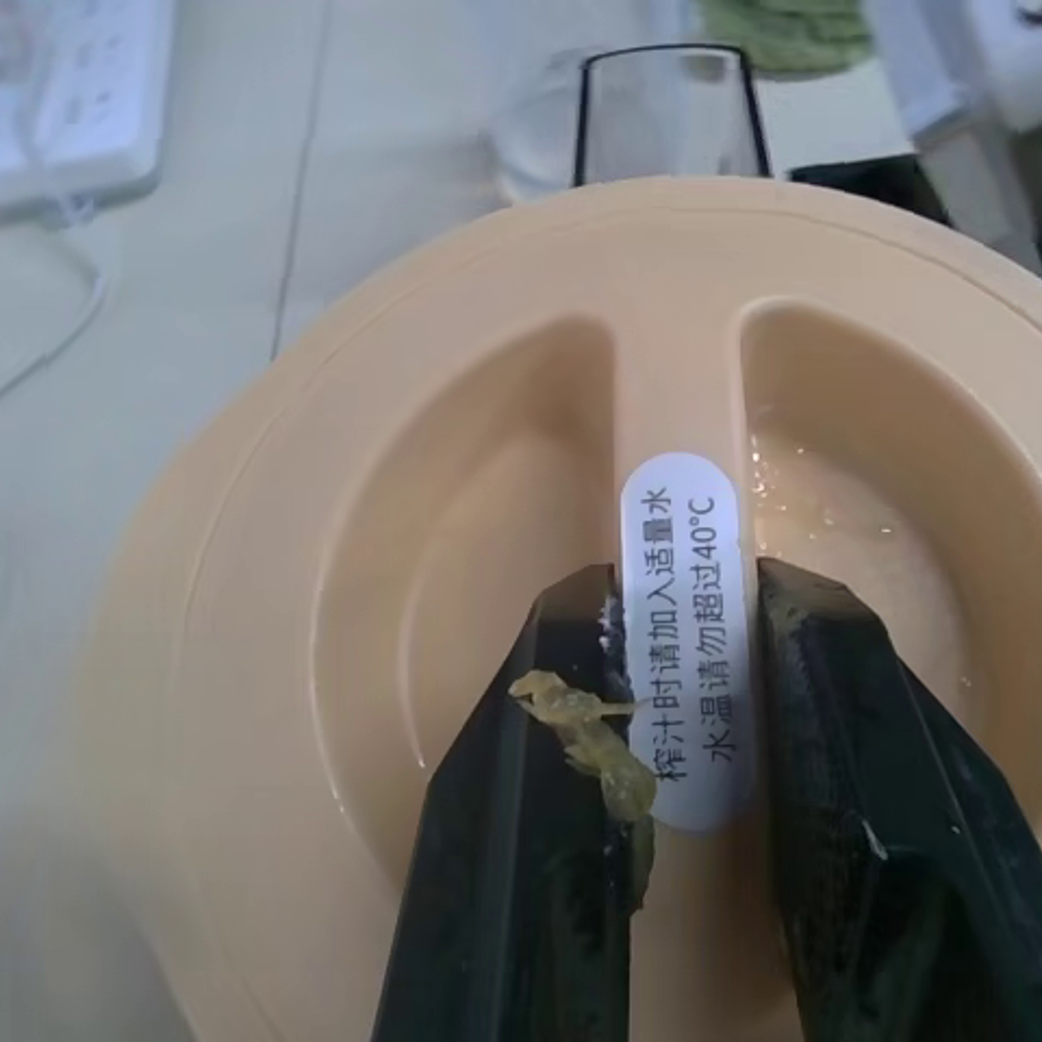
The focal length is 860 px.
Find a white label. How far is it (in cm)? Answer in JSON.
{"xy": [684, 606], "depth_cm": 9.2}
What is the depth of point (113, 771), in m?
0.100
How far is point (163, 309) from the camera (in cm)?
35.2
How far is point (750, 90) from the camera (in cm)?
18.1
